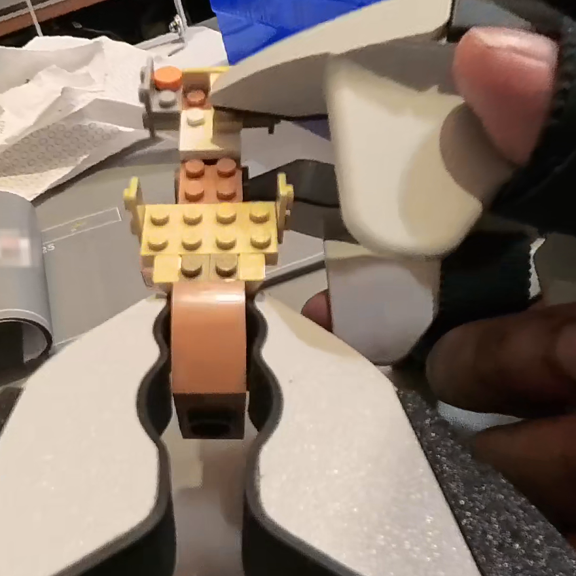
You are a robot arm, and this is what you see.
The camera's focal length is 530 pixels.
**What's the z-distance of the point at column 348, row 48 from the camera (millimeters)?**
It's roughly 118 millimeters from the lens.

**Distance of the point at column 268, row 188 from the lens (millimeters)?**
166 millimeters.

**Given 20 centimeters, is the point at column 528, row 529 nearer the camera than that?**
yes

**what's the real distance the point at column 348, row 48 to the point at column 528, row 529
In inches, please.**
The distance is about 3.7 inches.

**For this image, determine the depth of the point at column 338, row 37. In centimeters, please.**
Around 12.2 centimeters.

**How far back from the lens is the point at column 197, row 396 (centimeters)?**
It's 10.9 centimeters away.

